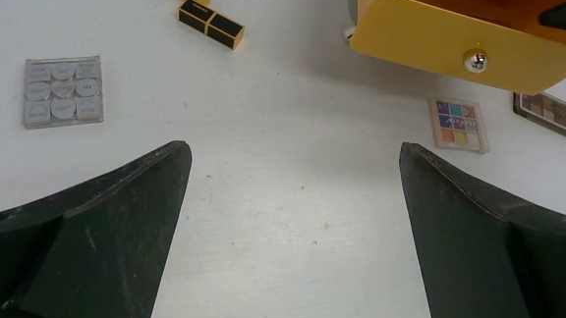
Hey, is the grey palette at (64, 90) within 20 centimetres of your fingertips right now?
Nope.
